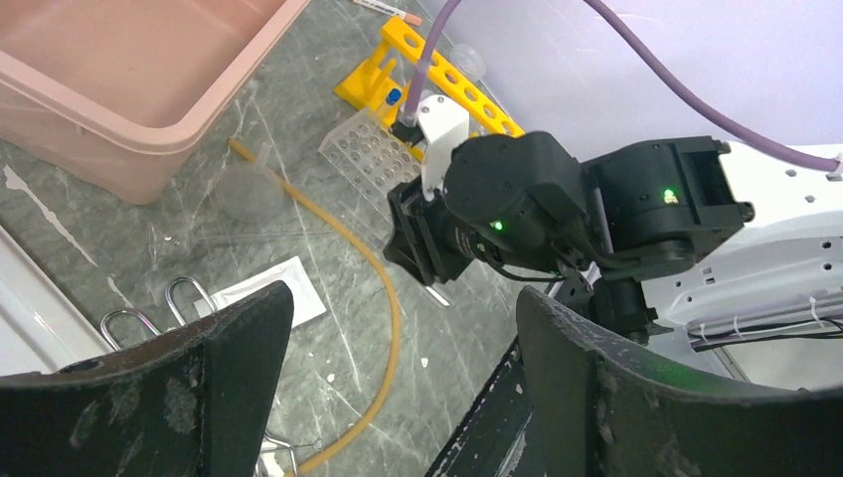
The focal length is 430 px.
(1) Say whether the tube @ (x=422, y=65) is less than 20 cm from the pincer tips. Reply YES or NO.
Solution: NO
